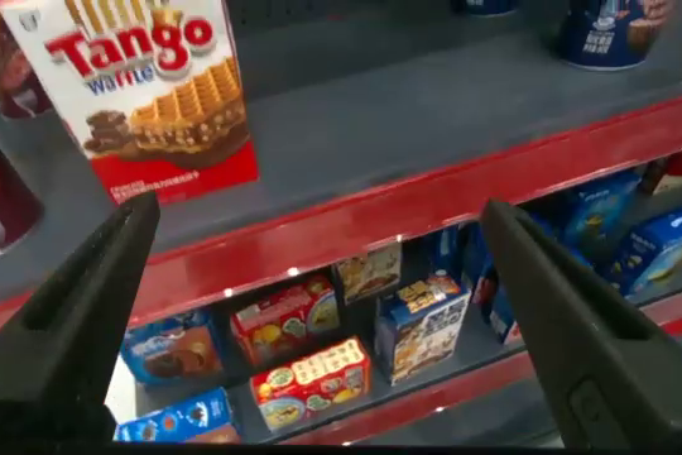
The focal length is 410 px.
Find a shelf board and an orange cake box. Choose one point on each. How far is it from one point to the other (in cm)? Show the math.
Shelf board: at (419, 109), depth ≈ 31.6 cm
Orange cake box: at (325, 379), depth ≈ 51.7 cm
Offset in the image plane ≈ 28.4 cm
Depth offset = 51.7 − 31.6 = 20.1 cm
Distance = √(offset in the image plane² + depth offset²) = √(28.4² + 20.1²) = 34.8 cm
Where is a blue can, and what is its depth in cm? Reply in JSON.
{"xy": [610, 27], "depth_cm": 30.7}
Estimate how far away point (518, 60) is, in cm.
35.4
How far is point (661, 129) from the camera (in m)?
0.30
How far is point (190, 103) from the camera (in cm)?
23.2
